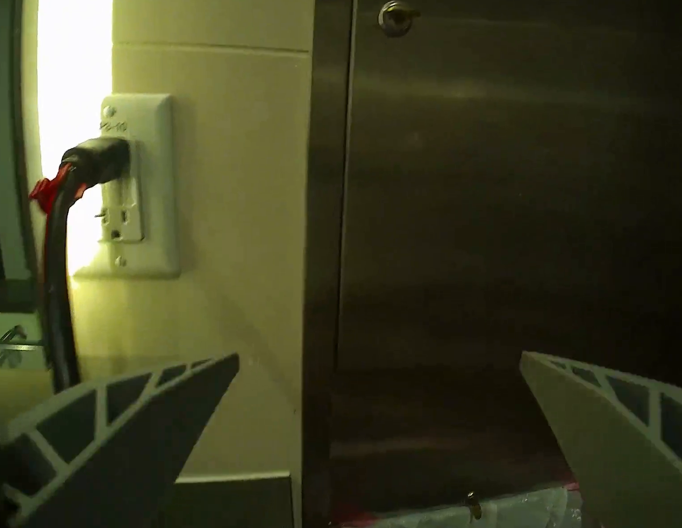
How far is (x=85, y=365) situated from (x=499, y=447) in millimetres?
389

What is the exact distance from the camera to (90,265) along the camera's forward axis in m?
0.288

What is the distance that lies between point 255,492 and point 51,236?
270 mm

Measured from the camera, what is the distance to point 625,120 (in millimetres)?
310

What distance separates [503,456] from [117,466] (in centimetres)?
46.6

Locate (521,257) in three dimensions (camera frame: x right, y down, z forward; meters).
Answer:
(0.146, -0.004, 0.337)

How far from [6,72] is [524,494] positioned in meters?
0.670

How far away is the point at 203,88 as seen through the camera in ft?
0.873

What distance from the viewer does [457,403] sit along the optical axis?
0.384 m

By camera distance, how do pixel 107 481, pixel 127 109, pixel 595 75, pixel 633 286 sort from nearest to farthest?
pixel 107 481 → pixel 127 109 → pixel 595 75 → pixel 633 286

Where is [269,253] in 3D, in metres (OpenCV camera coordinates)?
(-0.050, -0.007, 0.308)

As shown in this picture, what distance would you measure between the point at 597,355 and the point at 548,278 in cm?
11.4

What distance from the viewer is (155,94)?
0.860 ft

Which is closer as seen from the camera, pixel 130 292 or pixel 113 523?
pixel 113 523

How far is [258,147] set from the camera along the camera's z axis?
28.3cm

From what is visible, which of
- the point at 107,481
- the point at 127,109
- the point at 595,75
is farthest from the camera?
the point at 595,75

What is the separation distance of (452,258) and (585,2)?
0.706 feet

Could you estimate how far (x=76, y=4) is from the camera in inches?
9.35

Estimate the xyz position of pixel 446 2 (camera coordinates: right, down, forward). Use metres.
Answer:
(0.068, -0.171, 0.262)

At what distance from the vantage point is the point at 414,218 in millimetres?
311

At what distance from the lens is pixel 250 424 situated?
0.352 metres

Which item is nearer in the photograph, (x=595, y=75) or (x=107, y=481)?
(x=107, y=481)

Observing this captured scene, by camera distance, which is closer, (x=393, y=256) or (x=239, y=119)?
(x=239, y=119)
